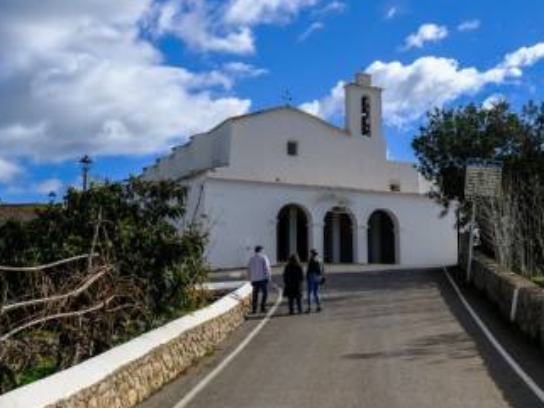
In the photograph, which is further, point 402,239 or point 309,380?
point 402,239

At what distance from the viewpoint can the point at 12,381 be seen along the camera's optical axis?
35.7 ft

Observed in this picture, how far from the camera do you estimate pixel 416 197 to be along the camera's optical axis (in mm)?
45617

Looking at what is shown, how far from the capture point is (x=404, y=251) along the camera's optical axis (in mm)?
45191

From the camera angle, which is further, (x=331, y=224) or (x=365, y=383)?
(x=331, y=224)

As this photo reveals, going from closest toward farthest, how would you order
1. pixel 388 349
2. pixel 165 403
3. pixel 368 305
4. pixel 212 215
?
1. pixel 165 403
2. pixel 388 349
3. pixel 368 305
4. pixel 212 215

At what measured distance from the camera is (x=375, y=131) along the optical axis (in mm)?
48453

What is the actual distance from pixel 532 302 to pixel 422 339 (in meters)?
2.40

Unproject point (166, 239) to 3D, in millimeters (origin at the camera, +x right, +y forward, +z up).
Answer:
(-2070, 16125, -717)

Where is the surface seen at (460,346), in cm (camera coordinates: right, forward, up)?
(355, 1445, -270)

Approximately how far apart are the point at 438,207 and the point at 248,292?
2512 cm

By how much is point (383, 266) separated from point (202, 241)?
2590 centimetres

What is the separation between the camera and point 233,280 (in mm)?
31036

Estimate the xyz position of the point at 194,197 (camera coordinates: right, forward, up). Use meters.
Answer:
(-3.84, 40.31, 0.34)

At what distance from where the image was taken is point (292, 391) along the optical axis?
10755 mm

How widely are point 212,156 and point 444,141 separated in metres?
15.6

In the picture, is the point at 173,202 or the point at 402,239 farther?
the point at 402,239

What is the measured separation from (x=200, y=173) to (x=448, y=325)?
25.8 m

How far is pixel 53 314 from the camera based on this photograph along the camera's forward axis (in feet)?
39.1

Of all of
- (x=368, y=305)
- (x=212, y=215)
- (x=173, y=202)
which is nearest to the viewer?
(x=173, y=202)

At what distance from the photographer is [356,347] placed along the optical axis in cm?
1457

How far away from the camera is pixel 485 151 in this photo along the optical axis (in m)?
35.0

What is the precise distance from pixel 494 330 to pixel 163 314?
7089 millimetres
